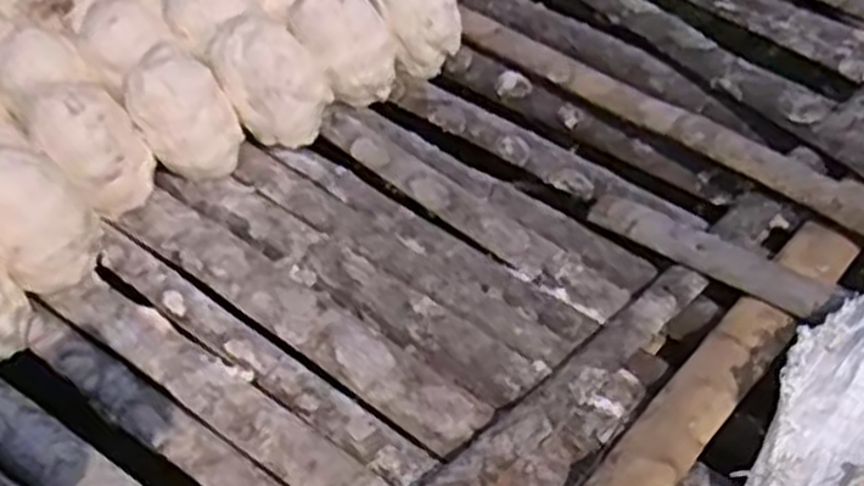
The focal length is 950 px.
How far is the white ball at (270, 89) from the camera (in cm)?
84.7
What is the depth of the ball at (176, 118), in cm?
81.2
